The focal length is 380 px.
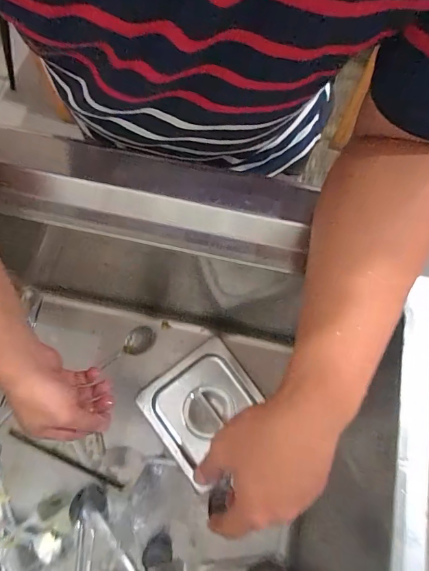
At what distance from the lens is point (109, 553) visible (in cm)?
53.3

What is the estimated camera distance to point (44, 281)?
0.647 metres

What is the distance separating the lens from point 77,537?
0.539 meters

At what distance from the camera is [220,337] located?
1.977 feet

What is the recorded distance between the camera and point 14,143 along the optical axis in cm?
158.9

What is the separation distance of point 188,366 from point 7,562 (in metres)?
0.360

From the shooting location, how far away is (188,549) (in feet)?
1.763

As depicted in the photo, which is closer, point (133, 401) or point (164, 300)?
point (133, 401)

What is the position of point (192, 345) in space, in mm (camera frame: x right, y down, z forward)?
(-36, 98, 625)

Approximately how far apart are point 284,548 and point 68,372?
38.7cm

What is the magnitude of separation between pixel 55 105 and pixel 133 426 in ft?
4.951

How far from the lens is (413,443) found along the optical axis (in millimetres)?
311

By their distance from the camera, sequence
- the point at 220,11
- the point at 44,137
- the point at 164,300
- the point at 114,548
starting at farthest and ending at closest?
the point at 44,137 > the point at 164,300 > the point at 114,548 > the point at 220,11

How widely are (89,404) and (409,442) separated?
1.124 feet

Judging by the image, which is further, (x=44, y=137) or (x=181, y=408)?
(x=44, y=137)

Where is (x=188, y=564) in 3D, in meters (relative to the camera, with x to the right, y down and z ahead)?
(-0.037, 0.387, 0.531)

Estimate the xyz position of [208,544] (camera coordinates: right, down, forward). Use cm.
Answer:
(-0.8, 36.6, 54.0)

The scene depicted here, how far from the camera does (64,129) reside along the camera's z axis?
1614mm

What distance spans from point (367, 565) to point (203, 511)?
0.738 feet

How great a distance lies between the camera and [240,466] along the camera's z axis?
280 millimetres

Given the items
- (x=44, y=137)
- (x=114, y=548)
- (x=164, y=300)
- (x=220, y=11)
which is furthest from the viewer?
(x=44, y=137)

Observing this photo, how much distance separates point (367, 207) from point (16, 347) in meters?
0.328

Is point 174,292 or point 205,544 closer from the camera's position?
point 205,544
